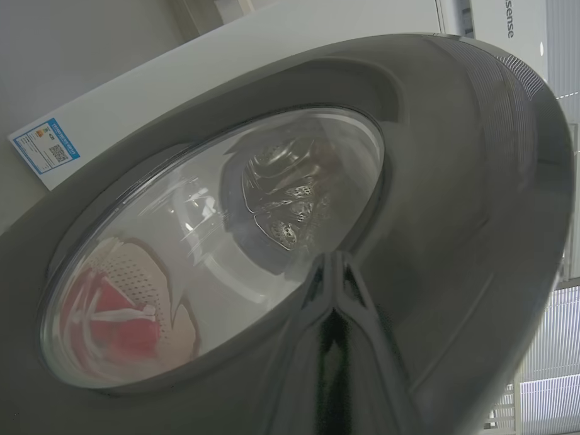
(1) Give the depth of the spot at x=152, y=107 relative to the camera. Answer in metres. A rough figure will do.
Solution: 0.46
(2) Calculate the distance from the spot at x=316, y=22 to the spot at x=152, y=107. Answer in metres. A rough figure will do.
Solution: 0.26
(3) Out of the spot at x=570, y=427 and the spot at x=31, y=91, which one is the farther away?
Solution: spot at x=570, y=427
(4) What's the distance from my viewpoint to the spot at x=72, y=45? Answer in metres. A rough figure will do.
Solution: 0.69
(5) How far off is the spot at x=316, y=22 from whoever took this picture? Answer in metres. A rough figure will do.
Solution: 0.35
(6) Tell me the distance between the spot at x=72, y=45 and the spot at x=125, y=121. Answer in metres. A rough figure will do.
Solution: 0.38
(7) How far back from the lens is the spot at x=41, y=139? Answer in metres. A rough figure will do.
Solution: 0.53
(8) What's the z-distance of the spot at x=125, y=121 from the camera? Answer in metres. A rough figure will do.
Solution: 0.48
